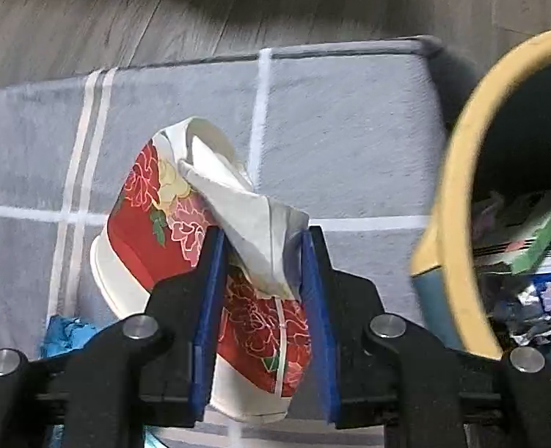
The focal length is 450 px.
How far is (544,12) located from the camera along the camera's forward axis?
1.639ft

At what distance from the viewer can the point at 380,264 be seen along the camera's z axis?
246 millimetres

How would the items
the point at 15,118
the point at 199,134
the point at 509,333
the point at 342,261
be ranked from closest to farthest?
the point at 199,134
the point at 342,261
the point at 15,118
the point at 509,333

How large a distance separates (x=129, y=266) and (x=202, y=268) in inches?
2.42

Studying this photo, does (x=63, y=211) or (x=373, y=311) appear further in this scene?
(x=63, y=211)

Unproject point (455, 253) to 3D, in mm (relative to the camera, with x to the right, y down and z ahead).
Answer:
(88, 17, 210)

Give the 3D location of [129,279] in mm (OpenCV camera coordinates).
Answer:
(-52, 21, 157)

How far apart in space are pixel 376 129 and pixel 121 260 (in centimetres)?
17.1

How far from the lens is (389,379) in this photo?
7.5 cm

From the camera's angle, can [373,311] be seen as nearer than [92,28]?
Yes

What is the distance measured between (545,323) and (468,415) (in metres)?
0.355

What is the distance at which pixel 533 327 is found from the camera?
0.361m

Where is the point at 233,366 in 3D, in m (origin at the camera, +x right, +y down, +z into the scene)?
(-0.012, 0.045, 0.135)

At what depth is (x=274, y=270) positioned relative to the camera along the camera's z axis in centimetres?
11.6

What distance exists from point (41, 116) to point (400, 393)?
329mm

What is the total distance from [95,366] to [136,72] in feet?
0.895

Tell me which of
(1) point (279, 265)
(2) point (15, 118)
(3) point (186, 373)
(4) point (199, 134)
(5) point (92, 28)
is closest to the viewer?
(3) point (186, 373)

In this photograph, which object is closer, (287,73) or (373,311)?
(373,311)

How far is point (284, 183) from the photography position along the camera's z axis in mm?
268

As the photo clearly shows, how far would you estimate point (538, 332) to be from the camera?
1.192 feet

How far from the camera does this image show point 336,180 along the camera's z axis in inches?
10.30

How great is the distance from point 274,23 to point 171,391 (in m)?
0.565

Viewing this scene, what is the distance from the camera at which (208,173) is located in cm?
12.9
